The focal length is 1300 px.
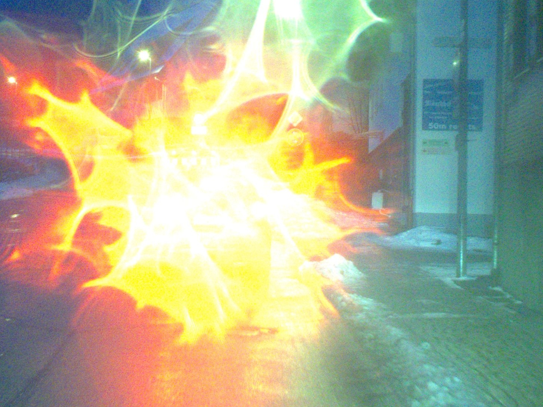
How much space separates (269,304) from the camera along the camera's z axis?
1512 centimetres

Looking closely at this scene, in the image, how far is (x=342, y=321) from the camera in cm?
1391

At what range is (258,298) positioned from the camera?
675 inches

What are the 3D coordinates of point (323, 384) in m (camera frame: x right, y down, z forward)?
(0.39, 1.36, 9.87)

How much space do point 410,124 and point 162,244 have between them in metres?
14.8

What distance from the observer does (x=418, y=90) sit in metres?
30.9

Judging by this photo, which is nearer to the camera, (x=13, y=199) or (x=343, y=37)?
(x=13, y=199)

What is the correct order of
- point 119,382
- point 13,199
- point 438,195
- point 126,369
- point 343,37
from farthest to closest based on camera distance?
1. point 343,37
2. point 13,199
3. point 438,195
4. point 126,369
5. point 119,382

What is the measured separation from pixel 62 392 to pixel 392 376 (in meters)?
2.47

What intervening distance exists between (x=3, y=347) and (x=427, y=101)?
53.3 ft

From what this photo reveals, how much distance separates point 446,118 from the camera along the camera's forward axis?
26459 mm

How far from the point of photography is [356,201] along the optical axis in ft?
121

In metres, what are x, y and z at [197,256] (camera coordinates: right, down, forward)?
(-0.99, 0.71, 17.34)

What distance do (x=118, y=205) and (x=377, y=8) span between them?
106ft

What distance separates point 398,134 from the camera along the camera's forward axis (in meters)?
35.1

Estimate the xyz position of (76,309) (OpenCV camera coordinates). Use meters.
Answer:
(-2.21, 1.20, 14.69)

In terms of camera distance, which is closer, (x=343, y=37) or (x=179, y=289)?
(x=179, y=289)

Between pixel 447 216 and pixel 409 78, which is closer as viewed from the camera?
pixel 447 216

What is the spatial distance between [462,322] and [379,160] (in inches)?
1219

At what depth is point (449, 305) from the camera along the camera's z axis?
1461 centimetres

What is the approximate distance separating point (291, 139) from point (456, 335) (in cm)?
3312

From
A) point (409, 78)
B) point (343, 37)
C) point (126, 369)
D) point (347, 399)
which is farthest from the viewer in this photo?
point (343, 37)

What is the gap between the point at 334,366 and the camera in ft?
34.8
